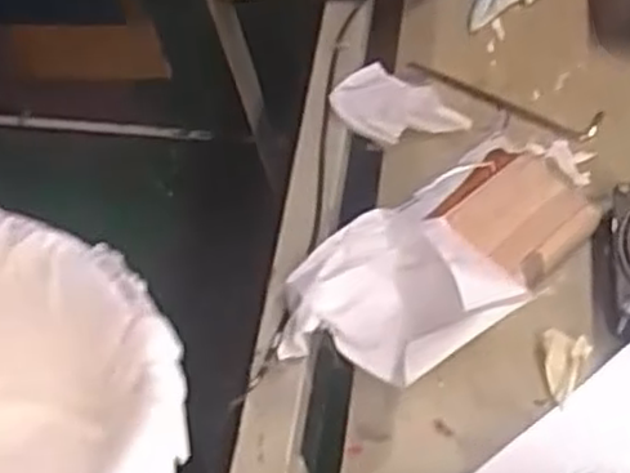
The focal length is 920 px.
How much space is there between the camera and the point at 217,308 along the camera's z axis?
1954mm

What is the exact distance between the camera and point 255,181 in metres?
1.981

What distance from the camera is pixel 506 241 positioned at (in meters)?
0.725

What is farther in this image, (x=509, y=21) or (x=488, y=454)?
(x=509, y=21)

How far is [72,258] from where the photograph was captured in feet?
0.905

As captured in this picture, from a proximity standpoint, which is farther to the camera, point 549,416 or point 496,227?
point 496,227

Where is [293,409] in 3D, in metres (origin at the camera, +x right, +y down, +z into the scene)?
(-0.015, 0.122, 0.667)

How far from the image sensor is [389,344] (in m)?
0.687

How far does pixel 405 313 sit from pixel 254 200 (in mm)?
1296

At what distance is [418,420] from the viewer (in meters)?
0.668

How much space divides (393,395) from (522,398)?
9.4cm

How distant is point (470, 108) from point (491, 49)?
3.58 inches

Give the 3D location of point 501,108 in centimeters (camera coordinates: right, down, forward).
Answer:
(16.8, -11.4, 81.5)

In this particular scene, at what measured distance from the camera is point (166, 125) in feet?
6.669

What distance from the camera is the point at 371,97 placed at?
2.637 feet

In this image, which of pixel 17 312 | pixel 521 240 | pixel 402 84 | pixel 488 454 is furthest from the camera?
pixel 402 84

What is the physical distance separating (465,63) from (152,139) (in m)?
1.293

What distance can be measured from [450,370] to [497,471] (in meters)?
0.088

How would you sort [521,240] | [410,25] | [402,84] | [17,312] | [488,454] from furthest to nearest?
[410,25] → [402,84] → [521,240] → [488,454] → [17,312]

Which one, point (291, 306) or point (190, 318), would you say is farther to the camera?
point (190, 318)

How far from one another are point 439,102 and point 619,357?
0.873 feet

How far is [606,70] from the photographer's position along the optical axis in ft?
2.590

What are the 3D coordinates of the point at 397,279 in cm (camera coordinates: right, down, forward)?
(6.2, 3.2, 69.5)
